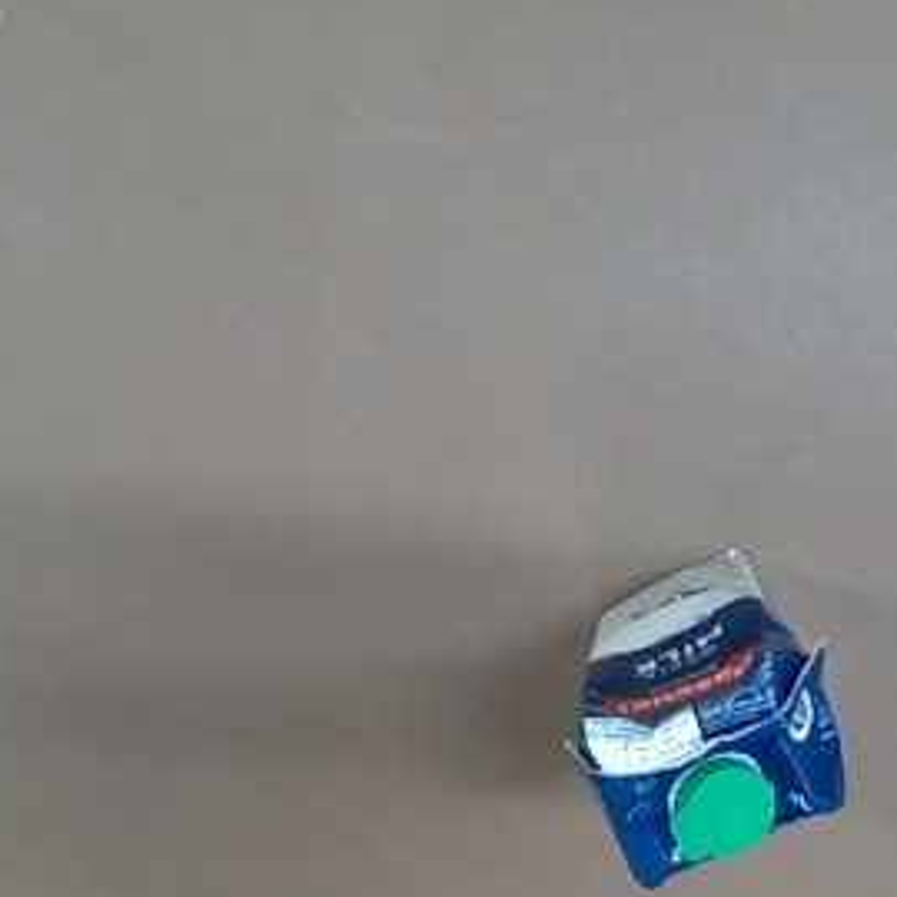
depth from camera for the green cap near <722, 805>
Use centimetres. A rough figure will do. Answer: 40 centimetres.
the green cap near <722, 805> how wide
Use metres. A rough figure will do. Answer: 0.03 metres.
